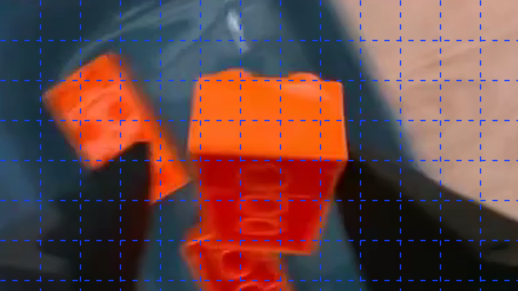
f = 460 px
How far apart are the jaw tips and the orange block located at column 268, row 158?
0.017 meters
